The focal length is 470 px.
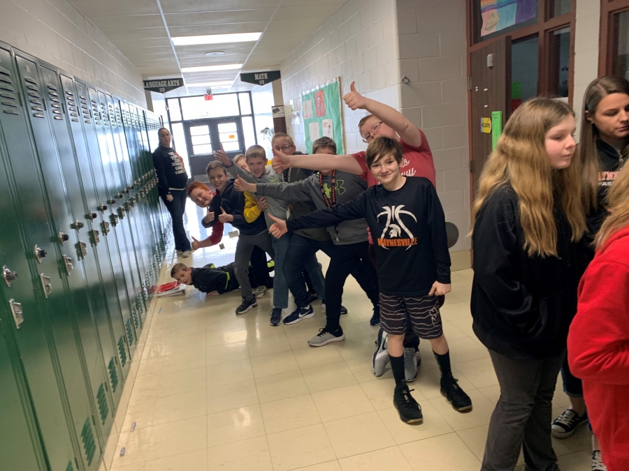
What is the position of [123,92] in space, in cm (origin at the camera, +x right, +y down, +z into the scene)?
(-251, -188, 613)

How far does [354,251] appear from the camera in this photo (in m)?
2.96

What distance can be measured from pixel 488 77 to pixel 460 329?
1965mm

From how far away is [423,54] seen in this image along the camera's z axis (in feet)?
13.1

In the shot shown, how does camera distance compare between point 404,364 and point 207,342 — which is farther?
point 207,342

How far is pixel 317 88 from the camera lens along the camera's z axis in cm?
670

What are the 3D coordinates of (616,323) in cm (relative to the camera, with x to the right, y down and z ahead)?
(66, 19, 102)

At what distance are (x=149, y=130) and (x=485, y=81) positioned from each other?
4.80 m

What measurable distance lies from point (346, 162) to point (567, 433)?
168 centimetres

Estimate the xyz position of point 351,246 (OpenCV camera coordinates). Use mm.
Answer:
(235, 70, 2939)

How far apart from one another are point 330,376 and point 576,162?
1.82 meters

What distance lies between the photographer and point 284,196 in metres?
3.02

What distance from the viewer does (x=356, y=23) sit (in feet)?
15.8

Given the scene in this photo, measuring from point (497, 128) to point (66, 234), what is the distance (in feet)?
9.92

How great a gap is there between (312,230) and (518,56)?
216 cm

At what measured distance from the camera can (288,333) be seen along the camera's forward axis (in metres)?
3.45

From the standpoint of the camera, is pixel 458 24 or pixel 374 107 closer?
pixel 374 107

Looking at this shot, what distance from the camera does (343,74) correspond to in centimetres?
544

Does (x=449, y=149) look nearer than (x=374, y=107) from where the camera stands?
No

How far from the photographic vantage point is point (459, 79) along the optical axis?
4.11 meters

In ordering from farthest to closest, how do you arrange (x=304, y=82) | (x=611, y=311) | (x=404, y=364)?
(x=304, y=82), (x=404, y=364), (x=611, y=311)

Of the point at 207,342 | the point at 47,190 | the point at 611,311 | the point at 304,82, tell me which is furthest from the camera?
the point at 304,82

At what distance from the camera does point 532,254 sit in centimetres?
145
